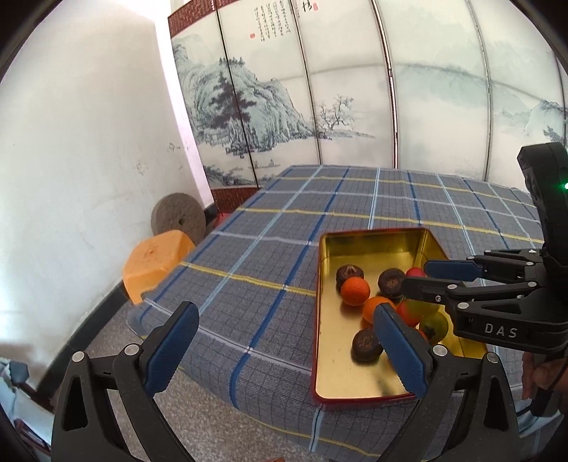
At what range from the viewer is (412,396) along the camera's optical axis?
0.401 feet

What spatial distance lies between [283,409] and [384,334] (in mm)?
164

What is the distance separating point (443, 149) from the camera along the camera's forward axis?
0.742m

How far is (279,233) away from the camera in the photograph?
436mm

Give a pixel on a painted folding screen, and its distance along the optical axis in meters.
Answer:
(355, 89), 0.833 meters

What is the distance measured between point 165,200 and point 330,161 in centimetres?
117.7

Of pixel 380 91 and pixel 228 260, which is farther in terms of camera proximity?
pixel 380 91

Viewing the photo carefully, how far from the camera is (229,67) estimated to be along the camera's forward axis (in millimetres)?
1055

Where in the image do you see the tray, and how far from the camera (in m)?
(373, 240), 0.316 m

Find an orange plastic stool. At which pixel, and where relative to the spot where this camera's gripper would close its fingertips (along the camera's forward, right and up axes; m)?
(156, 263), offset (0.585, -0.481, -0.051)

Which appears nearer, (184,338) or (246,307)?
(184,338)

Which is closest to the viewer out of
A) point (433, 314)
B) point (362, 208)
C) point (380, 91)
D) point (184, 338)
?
point (184, 338)

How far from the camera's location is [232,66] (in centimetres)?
104.5

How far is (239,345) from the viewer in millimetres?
246

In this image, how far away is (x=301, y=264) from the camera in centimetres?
35.2

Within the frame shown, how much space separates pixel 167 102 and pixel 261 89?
824 mm

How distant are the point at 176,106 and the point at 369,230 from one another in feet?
5.839

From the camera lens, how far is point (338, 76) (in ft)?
2.780

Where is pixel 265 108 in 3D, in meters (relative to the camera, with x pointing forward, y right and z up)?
(1.177, -0.120, 0.822)

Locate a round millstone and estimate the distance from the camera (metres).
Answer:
(178, 220), 1.516 metres

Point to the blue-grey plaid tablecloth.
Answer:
[320, 199]

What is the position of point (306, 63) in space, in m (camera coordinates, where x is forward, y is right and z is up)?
(0.916, 0.118, 0.984)
